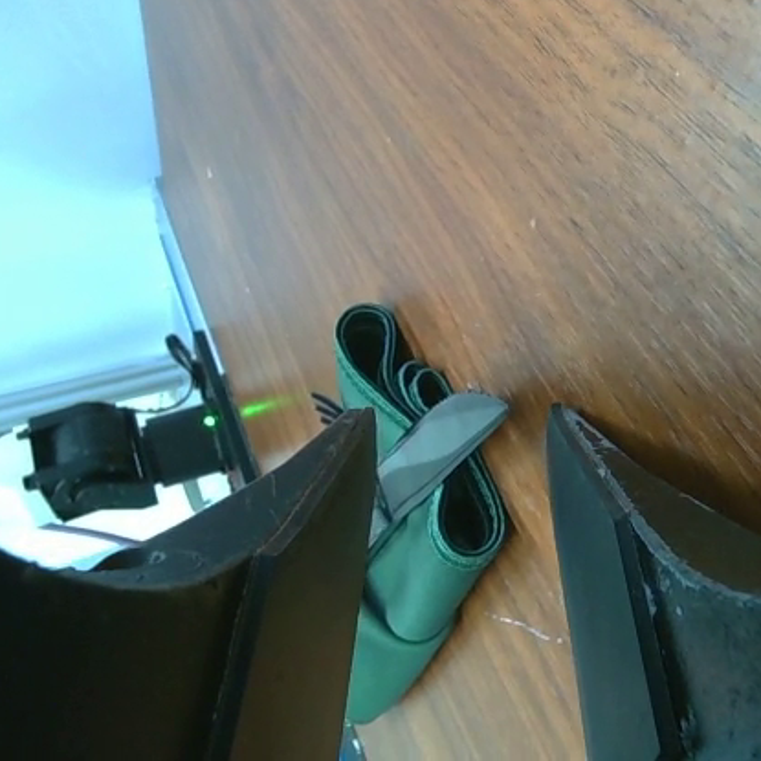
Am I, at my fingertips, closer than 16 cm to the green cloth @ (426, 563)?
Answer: Yes
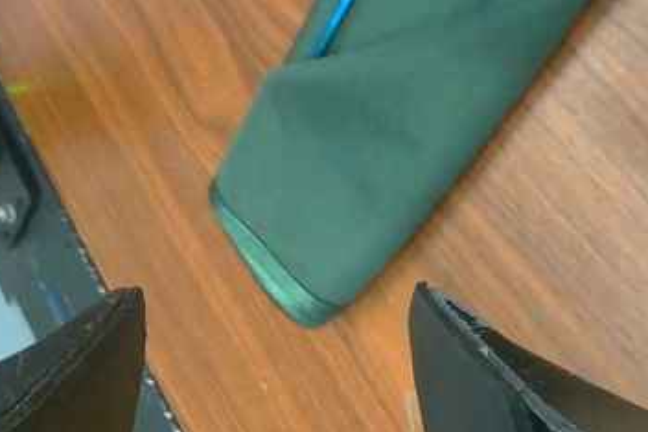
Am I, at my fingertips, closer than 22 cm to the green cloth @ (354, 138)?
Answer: Yes
